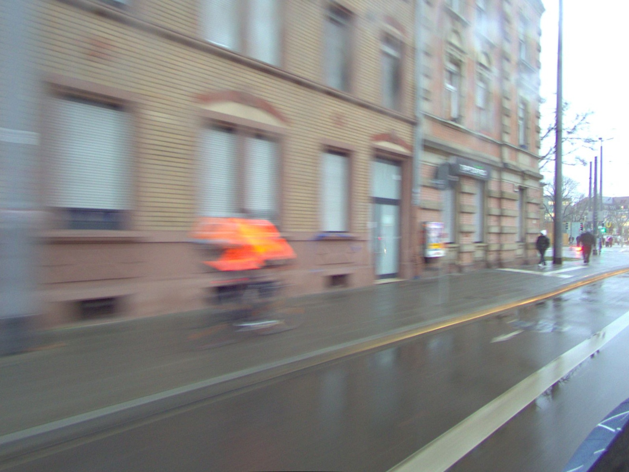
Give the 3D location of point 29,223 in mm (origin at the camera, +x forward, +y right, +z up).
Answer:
(4353, -3281, 141)

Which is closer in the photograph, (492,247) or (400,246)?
(400,246)

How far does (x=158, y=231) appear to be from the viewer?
249 inches

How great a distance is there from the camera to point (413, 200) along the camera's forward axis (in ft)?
37.9

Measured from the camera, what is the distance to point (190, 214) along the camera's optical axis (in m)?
6.72

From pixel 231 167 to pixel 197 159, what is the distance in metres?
0.84

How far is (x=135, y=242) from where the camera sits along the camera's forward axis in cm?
608

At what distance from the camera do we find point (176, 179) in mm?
6523

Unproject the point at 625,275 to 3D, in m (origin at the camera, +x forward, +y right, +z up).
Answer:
(15.45, 11.85, -1.43)

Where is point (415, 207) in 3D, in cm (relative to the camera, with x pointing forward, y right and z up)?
(1158, 295, 81)

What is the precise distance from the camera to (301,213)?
853 cm

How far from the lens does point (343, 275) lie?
32.2 ft

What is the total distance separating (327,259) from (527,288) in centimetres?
560

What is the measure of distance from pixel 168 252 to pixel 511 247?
14295 mm

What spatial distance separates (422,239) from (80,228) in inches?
362

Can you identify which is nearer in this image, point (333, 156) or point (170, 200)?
point (170, 200)

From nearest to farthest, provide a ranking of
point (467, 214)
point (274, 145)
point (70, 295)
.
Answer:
point (70, 295), point (274, 145), point (467, 214)

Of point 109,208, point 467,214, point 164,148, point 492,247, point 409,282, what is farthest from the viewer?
point 492,247

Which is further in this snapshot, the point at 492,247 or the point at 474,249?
the point at 492,247

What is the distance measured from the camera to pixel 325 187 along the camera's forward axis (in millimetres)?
9296

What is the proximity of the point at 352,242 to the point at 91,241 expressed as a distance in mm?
5897

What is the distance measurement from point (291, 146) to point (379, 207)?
3.67 metres

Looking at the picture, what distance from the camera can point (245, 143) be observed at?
7.51 metres
